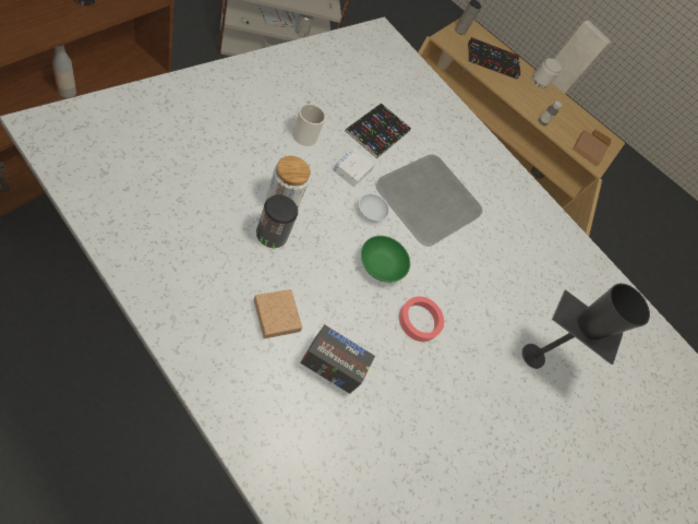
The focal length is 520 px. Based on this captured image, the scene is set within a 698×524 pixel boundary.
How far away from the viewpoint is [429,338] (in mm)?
1161

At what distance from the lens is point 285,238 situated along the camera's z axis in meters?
1.15

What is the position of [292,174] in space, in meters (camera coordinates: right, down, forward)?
(-0.122, -0.191, 1.128)

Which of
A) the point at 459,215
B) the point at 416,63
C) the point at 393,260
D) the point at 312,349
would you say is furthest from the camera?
the point at 416,63

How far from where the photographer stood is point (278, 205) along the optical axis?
43.08 inches

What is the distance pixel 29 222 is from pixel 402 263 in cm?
151.7

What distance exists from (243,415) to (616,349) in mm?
770

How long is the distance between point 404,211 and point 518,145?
1.08 metres

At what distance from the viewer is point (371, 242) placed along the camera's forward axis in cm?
123.7

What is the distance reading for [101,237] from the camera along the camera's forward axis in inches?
41.51

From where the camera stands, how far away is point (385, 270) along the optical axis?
1.23 m

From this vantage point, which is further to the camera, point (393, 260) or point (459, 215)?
point (459, 215)

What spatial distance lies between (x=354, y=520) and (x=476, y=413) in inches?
13.88

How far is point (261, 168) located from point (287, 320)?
1.348 ft

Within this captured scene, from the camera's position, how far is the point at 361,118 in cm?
144.8

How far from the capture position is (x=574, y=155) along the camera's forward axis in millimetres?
2036

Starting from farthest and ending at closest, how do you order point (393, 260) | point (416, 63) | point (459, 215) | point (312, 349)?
point (416, 63), point (459, 215), point (393, 260), point (312, 349)

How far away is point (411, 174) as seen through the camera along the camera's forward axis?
1416 millimetres

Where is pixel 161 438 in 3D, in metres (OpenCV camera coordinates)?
(-0.628, 0.591, 1.739)

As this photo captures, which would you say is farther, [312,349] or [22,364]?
[22,364]

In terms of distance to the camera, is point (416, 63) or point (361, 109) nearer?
point (361, 109)

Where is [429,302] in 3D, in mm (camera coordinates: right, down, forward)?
(186, 95, 1201)

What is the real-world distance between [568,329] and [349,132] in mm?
751
